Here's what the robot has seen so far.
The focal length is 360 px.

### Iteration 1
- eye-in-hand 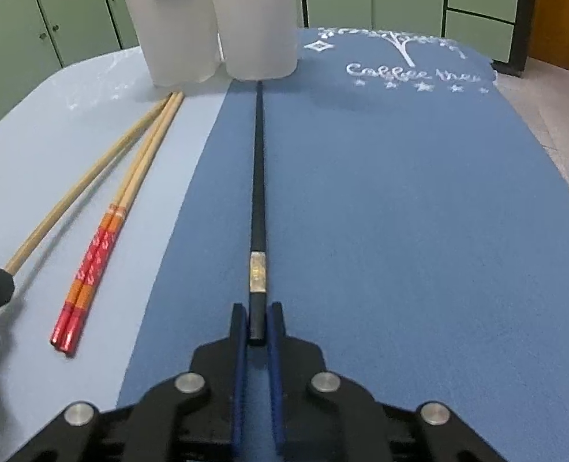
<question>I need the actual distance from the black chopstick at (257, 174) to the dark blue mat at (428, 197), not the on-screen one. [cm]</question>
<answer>Approx. 9.5 centimeters.</answer>

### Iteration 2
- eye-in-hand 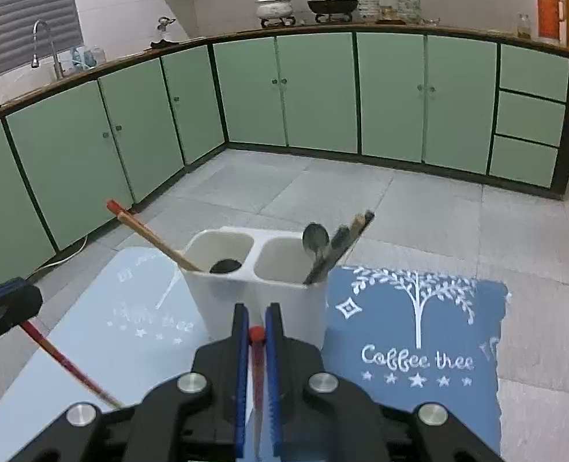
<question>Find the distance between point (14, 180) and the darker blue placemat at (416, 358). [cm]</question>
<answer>Approx. 154.3 centimeters.</answer>
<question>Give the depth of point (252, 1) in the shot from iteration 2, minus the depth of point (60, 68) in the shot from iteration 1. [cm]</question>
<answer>92.3 centimeters.</answer>
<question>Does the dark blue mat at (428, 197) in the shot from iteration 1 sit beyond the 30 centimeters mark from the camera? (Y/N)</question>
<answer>N.</answer>
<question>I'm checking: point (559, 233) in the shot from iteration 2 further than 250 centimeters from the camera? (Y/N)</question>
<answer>N.</answer>
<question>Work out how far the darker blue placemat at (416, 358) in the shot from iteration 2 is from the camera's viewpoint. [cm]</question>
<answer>Approx. 36.5 centimeters.</answer>
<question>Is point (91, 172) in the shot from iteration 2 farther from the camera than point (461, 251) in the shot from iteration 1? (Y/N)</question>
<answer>Y.</answer>
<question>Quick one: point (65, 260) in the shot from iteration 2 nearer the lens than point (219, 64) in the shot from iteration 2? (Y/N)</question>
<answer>Y.</answer>
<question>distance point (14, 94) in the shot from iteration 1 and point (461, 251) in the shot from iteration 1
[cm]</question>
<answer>Approx. 166.7 centimeters.</answer>
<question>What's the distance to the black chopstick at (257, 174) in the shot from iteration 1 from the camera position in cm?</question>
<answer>Approx. 19.4 centimeters.</answer>
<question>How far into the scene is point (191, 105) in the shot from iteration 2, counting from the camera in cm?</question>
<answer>Approx. 199.4 centimeters.</answer>
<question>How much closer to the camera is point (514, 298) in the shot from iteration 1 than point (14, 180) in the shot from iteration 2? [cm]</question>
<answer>101.9 centimeters.</answer>
